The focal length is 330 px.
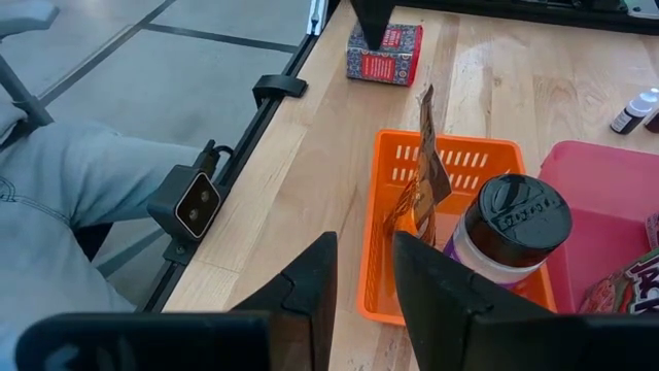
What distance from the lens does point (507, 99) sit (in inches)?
14.86

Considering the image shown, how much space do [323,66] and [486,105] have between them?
200 mm

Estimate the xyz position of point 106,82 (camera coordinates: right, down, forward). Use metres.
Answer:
(-1.246, -0.576, 1.808)

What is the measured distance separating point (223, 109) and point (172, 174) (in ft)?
4.908

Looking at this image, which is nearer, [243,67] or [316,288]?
[316,288]

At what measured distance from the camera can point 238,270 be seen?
26.8 cm

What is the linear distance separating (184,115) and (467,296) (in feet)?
5.822

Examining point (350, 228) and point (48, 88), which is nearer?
point (350, 228)

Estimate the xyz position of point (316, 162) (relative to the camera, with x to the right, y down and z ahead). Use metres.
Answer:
(-0.016, -0.025, 0.331)

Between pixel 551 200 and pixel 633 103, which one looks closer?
pixel 551 200

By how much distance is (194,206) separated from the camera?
26.2 centimetres

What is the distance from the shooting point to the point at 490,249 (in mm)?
157

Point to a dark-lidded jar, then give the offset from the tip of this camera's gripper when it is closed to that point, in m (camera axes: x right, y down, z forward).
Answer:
[511, 229], offset (0.071, 0.001, 0.041)

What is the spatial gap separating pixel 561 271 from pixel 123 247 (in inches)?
48.87

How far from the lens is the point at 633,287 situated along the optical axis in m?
0.189

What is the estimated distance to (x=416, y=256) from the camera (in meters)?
0.084

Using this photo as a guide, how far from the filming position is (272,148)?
13.49 inches

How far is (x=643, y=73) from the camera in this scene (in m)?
0.395
